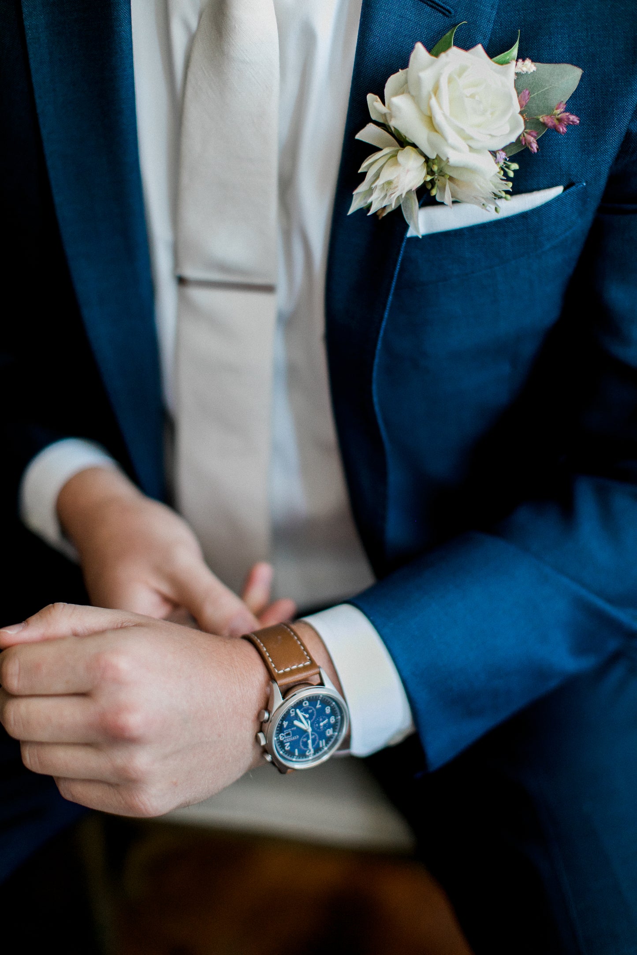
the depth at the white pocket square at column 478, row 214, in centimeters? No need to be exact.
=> 45 cm
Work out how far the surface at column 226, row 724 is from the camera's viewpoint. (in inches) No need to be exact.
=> 16 in
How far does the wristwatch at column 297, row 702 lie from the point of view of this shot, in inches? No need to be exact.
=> 16 in
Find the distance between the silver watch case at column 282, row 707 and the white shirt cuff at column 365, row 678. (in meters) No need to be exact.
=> 0.06 m
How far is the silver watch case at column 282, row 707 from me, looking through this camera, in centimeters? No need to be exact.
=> 41 cm
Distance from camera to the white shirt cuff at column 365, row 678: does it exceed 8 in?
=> Yes
